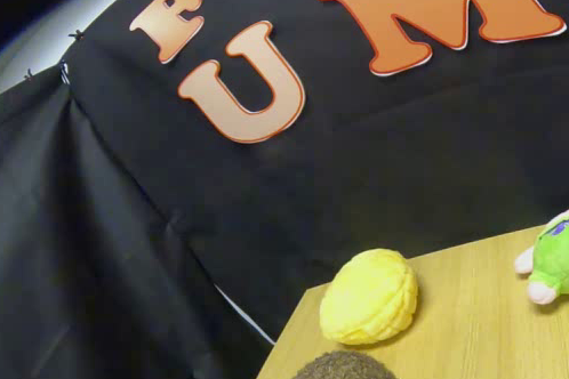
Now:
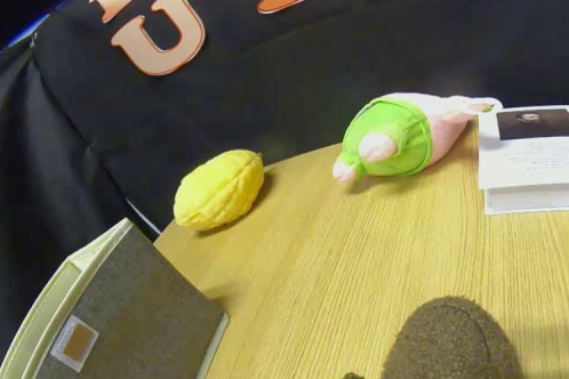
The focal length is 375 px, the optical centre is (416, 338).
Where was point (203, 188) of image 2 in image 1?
[366, 302]
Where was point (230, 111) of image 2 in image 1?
[340, 194]
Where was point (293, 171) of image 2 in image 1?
[440, 276]
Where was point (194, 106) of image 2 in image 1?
[296, 189]
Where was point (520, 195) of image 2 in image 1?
out of view
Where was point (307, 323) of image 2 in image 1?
out of view
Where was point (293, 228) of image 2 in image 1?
[489, 351]
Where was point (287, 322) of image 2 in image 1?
out of view
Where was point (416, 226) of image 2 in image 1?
out of view
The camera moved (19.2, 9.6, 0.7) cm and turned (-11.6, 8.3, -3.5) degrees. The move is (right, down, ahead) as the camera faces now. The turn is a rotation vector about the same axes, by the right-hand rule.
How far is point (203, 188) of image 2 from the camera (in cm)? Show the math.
In image 1: (366, 302)
Lens distortion: too large to triangulate
Depth ≈ 48.5 cm
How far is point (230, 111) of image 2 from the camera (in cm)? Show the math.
In image 1: (340, 194)
Lens distortion: too large to triangulate
Depth ≈ 63.3 cm
